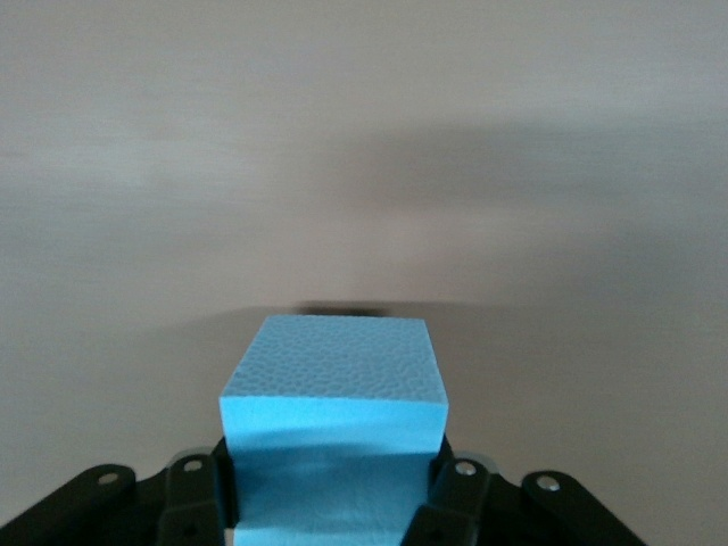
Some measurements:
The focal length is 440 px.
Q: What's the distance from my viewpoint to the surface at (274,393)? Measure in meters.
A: approx. 0.117 m
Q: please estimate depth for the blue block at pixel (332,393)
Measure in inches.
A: approx. 4.7 in
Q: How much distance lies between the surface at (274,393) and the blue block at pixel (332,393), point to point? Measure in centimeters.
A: approx. 1.5 cm
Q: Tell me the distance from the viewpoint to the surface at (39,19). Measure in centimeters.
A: approx. 15.0 cm
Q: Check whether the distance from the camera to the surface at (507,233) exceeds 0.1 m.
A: yes
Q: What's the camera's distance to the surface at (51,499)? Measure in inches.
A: approx. 3.9 in
